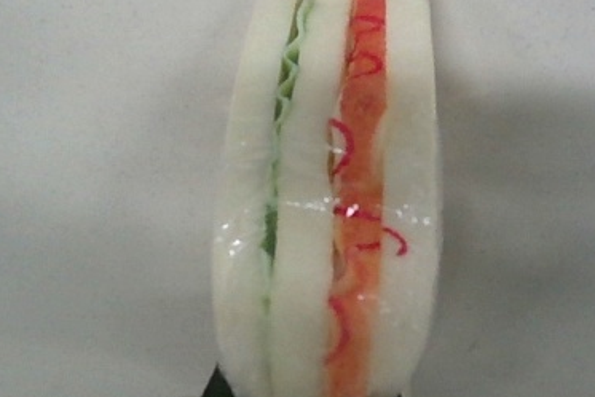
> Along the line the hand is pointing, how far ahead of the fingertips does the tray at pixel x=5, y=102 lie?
0.046 m in the pointing direction.
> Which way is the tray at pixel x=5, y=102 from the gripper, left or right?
For the tray at pixel x=5, y=102, it's left.
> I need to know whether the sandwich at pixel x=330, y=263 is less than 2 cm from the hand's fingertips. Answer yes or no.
no
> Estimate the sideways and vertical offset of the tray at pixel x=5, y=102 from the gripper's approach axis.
Move the gripper 0.101 m to the left and 0.069 m up.
